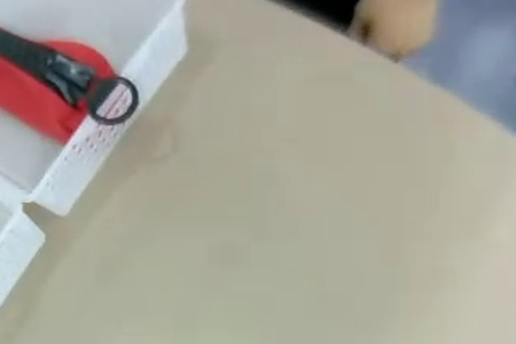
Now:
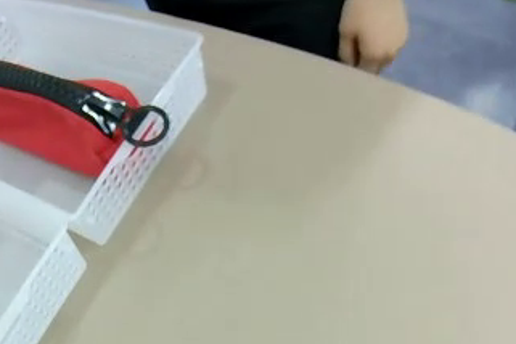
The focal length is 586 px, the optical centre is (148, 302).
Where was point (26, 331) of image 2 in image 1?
out of view
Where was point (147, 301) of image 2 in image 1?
[105, 283]
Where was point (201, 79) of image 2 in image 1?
[182, 38]
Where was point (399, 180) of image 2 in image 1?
[385, 176]
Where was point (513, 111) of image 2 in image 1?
out of view
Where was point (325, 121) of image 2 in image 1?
[312, 98]
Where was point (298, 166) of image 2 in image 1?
[277, 147]
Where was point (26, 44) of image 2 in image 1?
out of view
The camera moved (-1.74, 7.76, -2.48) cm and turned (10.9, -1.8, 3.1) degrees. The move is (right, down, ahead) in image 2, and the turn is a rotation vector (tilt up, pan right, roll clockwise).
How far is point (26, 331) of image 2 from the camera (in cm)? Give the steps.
In image 1: out of view, so can't triangulate
Depth by eye ≈ 48.4 cm
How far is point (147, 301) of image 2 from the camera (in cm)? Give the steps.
In image 1: (105, 283)
Lens distortion: small
Corrected for the turn = (105, 283) rotated by (-10.9, 1.8, -3.1) degrees = (125, 397)
Disparity in y = 397 - 301 = 96 px
Pixels from centre = 397 - 302 = 95 px
Depth = (focal length × move down - pixels from centre × move ahead) / disparity = (586 × 7.76 - 95 × (-2.48)) / 96 = (4547.36 - (-235.6)) / 96 = 4782.96 / 96 = 49.8 cm
